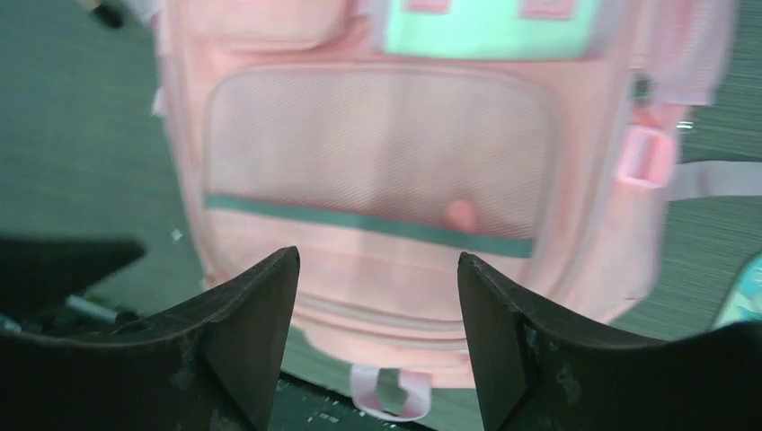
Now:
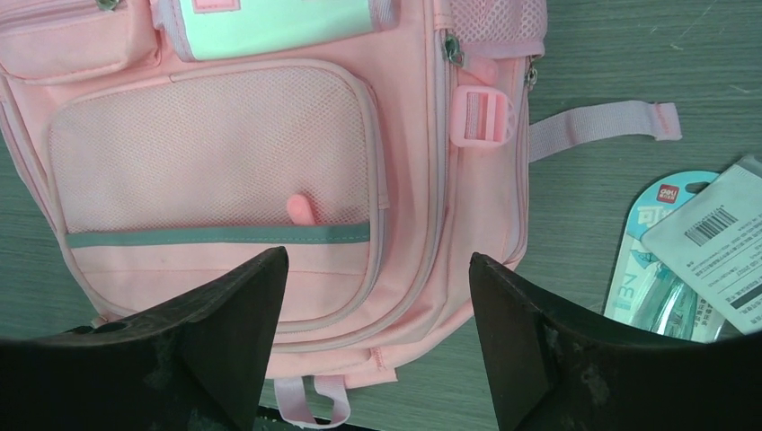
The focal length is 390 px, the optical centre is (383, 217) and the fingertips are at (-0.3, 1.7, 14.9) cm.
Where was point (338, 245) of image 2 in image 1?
[495, 256]
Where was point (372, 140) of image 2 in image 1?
[554, 164]
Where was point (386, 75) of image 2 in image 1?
[573, 104]
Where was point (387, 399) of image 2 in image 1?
[457, 403]
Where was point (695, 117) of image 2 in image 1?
out of view
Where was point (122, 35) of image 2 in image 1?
[320, 17]
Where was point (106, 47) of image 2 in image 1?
[301, 25]
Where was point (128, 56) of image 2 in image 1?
[322, 37]
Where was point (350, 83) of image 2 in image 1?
[541, 106]
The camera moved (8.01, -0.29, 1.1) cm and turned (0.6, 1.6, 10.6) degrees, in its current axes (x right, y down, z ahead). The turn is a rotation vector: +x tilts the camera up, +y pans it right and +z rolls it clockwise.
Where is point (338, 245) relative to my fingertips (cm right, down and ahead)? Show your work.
Match in image 1: (495, 256)
Lens distortion: small
Corrected for the turn = (495, 256) rotated by (-0.6, -1.6, -10.6) degrees = (489, 240)
Shift in x = 489 − 338 = 151 px
Pixels from centre = 489 − 383 = 106 px
Depth = (focal length × move right − pixels from centre × move ahead) / shift = (390 × 8.01 − 106 × 1.1) / 151 = (3123.9 − 116.6) / 151 = 3007.3 / 151 = 19.9 cm
Right of the camera = (x − centre x) × depth / focal length = (338 − 383) × 19.9 / 390 = -2.3 cm
Down from the camera = (y − centre y) × depth / focal length = (245 − 217) × 19.9 / 390 = 1.4 cm
Offset = (right, down, depth) − fingertips = (-2.3, 1.4, 19.9) − (-0.3, 1.7, 14.9) = (-2.0, -0.3, 5.0) cm
If I closed now, would that point be between the fingertips? no
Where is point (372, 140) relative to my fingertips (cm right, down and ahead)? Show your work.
Match in image 1: (554, 164)
Lens distortion: small
Corrected for the turn = (554, 164) rotated by (-0.6, -1.6, -10.6) degrees = (529, 140)
Shift in x = 529 − 372 = 157 px
Pixels from centre = 529 − 383 = 146 px
Depth = (focal length × move right − pixels from centre × move ahead) / shift = (390 × 8.01 − 146 × 1.1) / 157 = (3123.9 − 160.6) / 157 = 2963.3 / 157 = 18.9 cm
Right of the camera = (x − centre x) × depth / focal length = (372 − 383) × 18.9 / 390 = -0.5 cm
Down from the camera = (y − centre y) × depth / focal length = (140 − 217) × 18.9 / 390 = -3.7 cm
Offset = (right, down, depth) − fingertips = (-0.5, -3.7, 18.9) − (-0.3, 1.7, 14.9) = (-0.2, -5.4, 4.0) cm
If I closed now, would that point be between the fingertips? no
